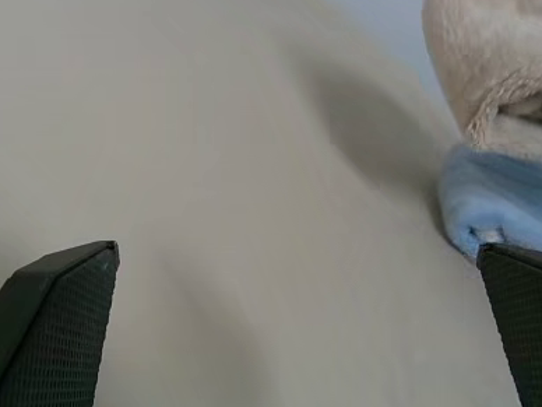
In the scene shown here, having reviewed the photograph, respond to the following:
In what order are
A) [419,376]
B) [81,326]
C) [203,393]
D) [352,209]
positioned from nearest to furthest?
[81,326]
[203,393]
[419,376]
[352,209]

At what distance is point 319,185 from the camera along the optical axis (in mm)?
282

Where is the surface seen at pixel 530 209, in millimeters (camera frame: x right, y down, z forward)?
(140, 3, 305)

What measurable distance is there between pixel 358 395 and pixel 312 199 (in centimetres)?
10.7

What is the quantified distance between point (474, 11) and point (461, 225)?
10.8 cm

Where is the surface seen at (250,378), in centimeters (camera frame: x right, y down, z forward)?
(-0.6, 5.0, 15.8)

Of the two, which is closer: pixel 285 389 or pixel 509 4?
pixel 285 389

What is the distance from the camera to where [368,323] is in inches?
8.36

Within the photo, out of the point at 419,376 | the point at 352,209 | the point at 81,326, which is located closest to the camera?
the point at 81,326

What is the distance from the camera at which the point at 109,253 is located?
0.318 ft

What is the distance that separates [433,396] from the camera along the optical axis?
0.204 metres

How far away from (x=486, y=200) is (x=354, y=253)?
9.5 centimetres

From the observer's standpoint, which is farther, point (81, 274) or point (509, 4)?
point (509, 4)

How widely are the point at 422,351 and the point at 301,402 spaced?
0.076 m

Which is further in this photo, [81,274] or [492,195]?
[492,195]

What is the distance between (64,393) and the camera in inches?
2.96

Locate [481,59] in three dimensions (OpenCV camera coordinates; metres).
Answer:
(0.097, -0.067, 0.261)

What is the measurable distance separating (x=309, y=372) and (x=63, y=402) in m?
0.111

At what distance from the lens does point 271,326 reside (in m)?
0.180

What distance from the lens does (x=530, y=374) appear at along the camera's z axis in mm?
87

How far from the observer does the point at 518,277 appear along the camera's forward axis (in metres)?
0.092

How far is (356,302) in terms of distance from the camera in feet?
0.716

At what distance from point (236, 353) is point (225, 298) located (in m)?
0.020
